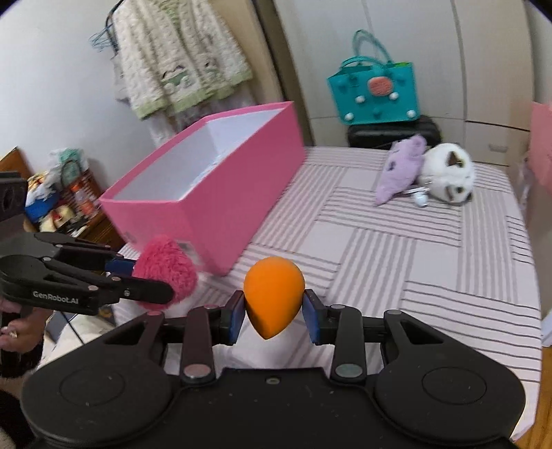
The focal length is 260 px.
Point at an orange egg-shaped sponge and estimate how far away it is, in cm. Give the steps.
Pixel: (275, 283)
Opposite edges: (248, 317), (298, 267)
Apparent span = √((298 − 248)² + (317 − 267)²) = 71 px
Physical span ≈ 3.9 cm
Distance from the camera = focal length × physical span ÷ apparent span = 260 × 3.9 ÷ 71 = 14.3 cm
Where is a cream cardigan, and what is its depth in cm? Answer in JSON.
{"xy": [181, 55], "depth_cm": 80.1}
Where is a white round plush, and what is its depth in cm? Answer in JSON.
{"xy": [449, 169], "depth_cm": 23.9}
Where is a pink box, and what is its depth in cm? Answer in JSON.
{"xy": [206, 190], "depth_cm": 24.5}
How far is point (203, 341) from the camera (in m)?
0.074
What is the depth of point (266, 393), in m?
0.051
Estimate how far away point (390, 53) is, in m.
0.710
